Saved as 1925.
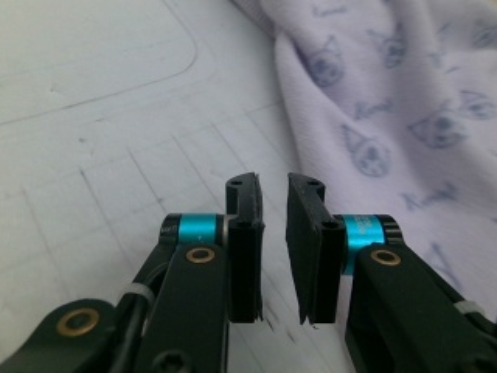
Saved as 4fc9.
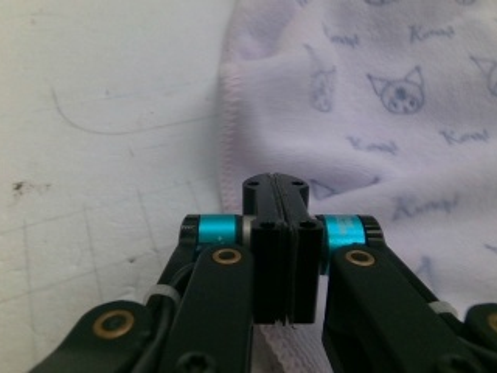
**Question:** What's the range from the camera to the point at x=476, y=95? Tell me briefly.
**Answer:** Maybe 6.9 in.

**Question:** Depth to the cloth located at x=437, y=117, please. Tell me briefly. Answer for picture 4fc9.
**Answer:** Roughly 6.7 in from the viewpoint.

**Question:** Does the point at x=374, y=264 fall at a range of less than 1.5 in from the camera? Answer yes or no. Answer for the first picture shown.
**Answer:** No

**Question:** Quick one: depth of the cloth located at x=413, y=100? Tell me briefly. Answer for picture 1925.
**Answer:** Its depth is about 6.9 in.

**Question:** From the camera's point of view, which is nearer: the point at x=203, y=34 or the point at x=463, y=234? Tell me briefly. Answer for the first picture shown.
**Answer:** The point at x=463, y=234, it seems.

